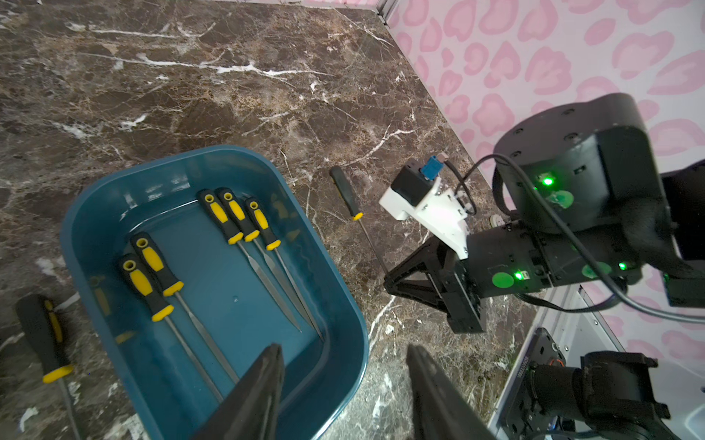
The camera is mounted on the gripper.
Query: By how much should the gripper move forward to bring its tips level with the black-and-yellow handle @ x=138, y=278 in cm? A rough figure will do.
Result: 11
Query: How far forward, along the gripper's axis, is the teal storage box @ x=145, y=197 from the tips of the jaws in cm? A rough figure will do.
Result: 15
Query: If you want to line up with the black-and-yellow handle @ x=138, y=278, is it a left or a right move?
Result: left
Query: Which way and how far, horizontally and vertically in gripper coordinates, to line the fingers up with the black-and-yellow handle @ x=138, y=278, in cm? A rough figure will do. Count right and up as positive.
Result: [-18, -5]
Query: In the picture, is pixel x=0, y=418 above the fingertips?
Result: no
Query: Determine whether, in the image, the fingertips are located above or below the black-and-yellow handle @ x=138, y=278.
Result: below
